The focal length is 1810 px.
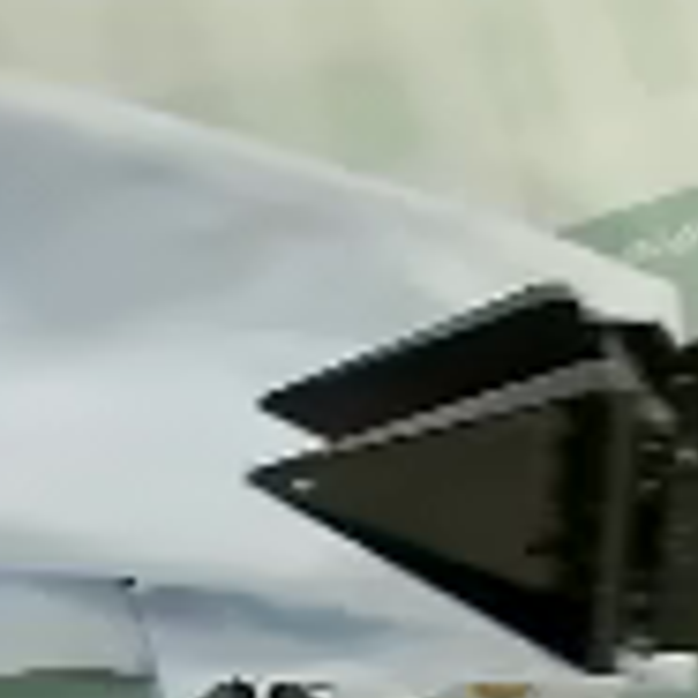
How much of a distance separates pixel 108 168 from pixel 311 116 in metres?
0.084

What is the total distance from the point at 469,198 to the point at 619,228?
7.4cm

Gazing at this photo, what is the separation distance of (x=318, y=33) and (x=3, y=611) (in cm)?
22.7

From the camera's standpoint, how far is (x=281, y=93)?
0.596 metres

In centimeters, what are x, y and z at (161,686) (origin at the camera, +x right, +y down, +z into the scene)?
(-5.5, 10.0, 52.7)

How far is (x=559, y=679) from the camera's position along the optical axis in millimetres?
634

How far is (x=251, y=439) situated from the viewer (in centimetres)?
55.9

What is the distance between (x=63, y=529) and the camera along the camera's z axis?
0.497 metres

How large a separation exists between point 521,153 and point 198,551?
213 millimetres

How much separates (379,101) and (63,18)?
123 mm

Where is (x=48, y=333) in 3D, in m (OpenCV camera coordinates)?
(-0.088, -0.004, 0.526)

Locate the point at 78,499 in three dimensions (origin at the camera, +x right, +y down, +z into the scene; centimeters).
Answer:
(-7.6, 4.2, 50.4)

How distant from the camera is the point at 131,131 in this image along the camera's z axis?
556 millimetres

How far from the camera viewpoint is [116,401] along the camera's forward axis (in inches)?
20.99

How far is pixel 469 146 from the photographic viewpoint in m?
0.645

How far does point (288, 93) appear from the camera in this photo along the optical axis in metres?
0.598

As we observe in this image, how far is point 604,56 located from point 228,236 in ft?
0.651

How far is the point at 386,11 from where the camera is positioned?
632mm
